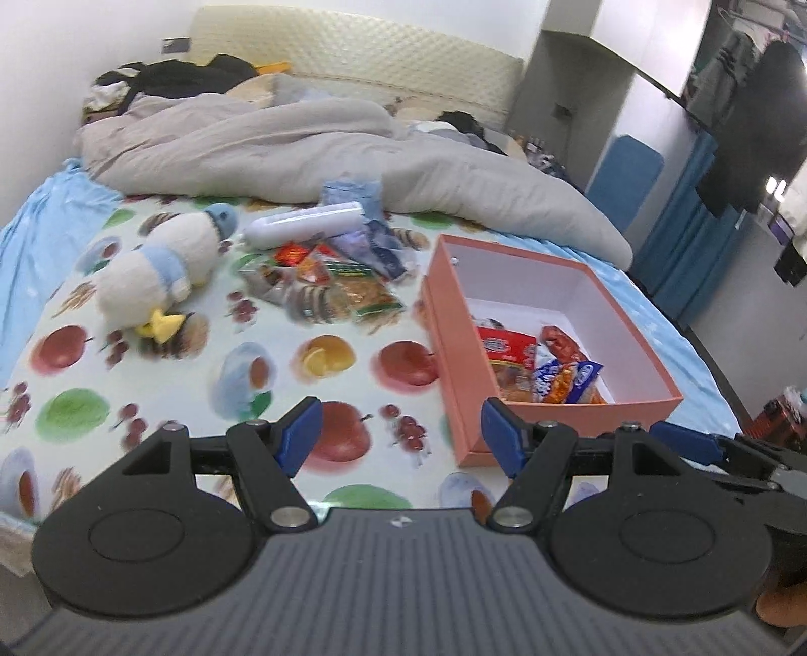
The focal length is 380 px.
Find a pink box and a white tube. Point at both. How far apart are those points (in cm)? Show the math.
Pink box: pixel (505, 263), depth ≈ 64.5 cm
White tube: pixel (303, 227), depth ≈ 64.2 cm
Gap in the image plane ≈ 36.2 cm
Depth gap = 64.5 − 64.2 = 0.3 cm
Total distance = √(gap in the image plane² + depth gap²) = √(36.2² + 0.3²) = 36.2 cm
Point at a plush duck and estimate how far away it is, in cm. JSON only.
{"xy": [162, 270], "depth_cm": 41.1}
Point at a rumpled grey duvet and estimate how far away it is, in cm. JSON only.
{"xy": [303, 147], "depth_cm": 79.3}
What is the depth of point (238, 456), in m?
0.079
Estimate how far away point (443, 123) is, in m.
1.338
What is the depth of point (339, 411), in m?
0.437
